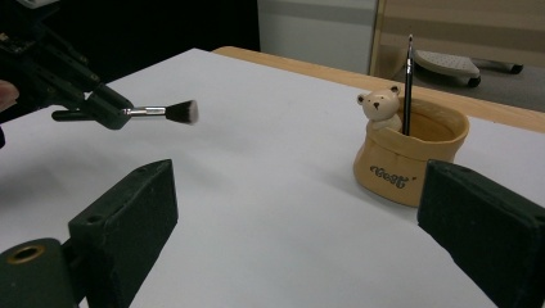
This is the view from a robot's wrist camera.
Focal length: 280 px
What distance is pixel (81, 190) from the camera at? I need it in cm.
31.0
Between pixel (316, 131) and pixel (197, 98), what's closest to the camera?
pixel (316, 131)
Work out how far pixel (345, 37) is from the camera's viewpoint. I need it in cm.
146.0
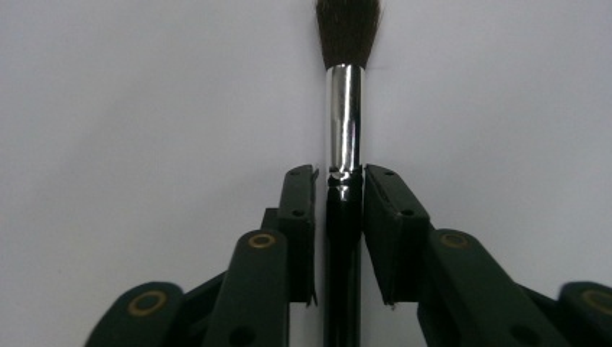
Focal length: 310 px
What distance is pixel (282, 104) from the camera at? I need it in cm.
11.6
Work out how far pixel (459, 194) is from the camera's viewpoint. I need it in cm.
11.1
